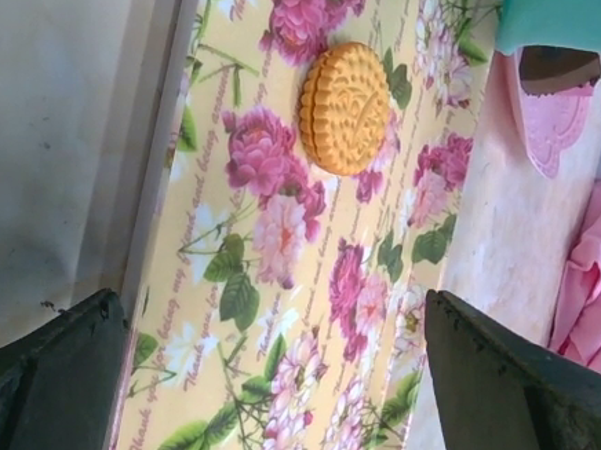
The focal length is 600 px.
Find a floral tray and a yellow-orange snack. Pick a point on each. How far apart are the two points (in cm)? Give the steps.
Floral tray: at (294, 255), depth ≈ 22.5 cm
Yellow-orange snack: at (346, 88), depth ≈ 21.0 cm
Gap in the image plane ≈ 6.2 cm
Depth gap = 22.5 − 21.0 = 1.5 cm
Distance = √(gap in the image plane² + depth gap²) = √(6.2² + 1.5²) = 6.4 cm
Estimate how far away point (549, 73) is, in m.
0.397
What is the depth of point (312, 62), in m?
0.211
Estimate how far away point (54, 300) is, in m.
0.151
